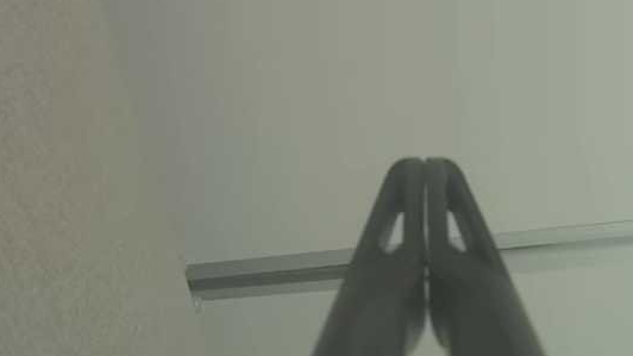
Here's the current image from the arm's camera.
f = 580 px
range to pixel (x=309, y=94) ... 27.6 in
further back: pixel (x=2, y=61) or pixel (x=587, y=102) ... pixel (x=587, y=102)
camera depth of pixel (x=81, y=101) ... 13.9 in
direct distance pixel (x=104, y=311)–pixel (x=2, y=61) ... 5.6 in
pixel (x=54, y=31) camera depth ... 13.2 in
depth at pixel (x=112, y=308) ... 14.1 in
